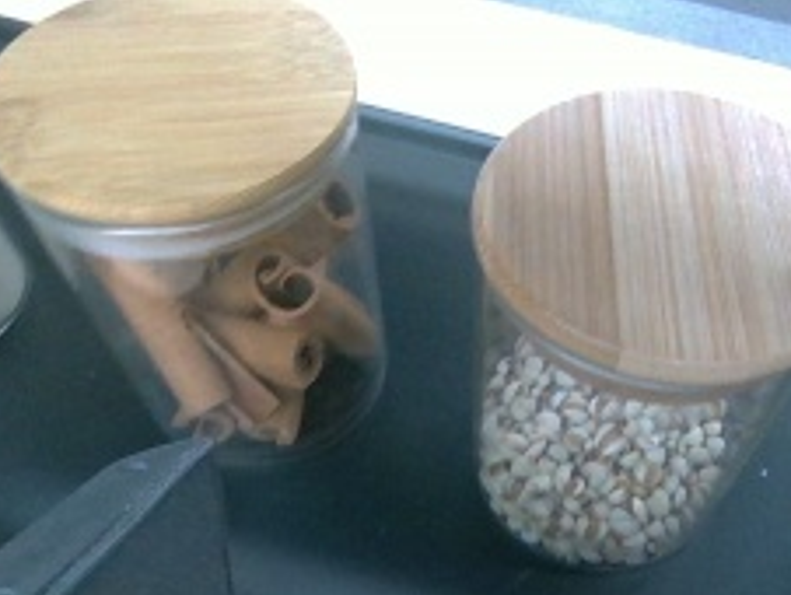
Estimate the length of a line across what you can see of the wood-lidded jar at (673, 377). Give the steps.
Physical size: about 10.0 cm
Endpoints: (673, 92), (673, 551)
Size in pixels = 551 - 92 = 459 px
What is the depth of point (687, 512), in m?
0.168
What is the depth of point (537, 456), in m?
0.156
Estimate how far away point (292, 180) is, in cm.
13.0
